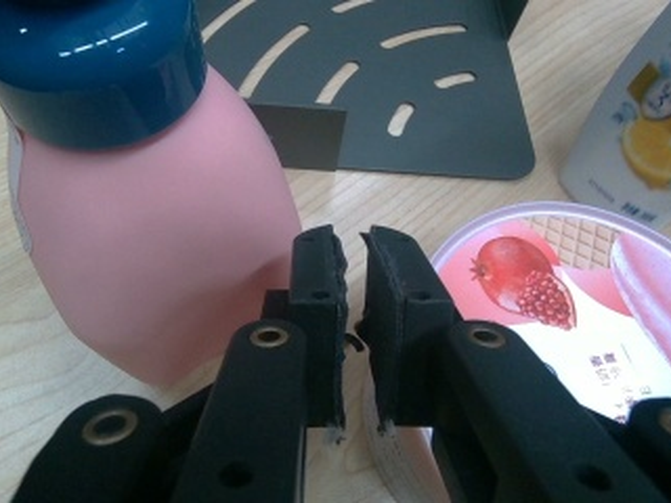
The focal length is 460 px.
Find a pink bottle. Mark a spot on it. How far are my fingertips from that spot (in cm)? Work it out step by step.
Where the fingertips would meet: at (347, 281), depth ≈ 11.4 cm
Pink bottle: at (152, 200), depth ≈ 9.3 cm
Ahead = object depth - fingertip depth = 9.3 - 11.4 = -2.1 cm
Right of the fingertips ≈ -4.2 cm
Down from the fingertips ≈ -1.8 cm
Straight-line distance = √(ahead² + right² + down²) = √((-2.1)² + (-4.2)² + (-1.8)²) = 5.0 cm
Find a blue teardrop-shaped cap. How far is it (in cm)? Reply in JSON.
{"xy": [91, 66], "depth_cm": 6.9}
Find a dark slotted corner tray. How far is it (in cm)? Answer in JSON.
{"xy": [464, 139], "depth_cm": 23.3}
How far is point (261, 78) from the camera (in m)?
0.24
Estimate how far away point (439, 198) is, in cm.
21.7
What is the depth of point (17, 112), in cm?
7.6
